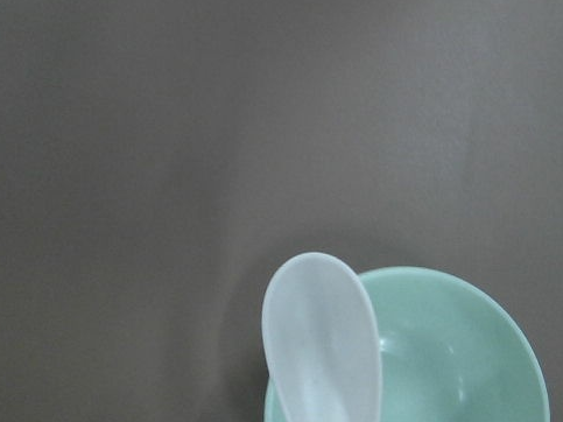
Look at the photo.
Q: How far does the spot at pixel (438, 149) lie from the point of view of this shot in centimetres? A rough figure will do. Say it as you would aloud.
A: Thirty-four centimetres.
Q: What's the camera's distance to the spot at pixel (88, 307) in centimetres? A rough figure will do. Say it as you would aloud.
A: Twenty-nine centimetres.
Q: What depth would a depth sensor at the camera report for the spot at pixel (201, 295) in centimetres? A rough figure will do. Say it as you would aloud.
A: Thirty centimetres.
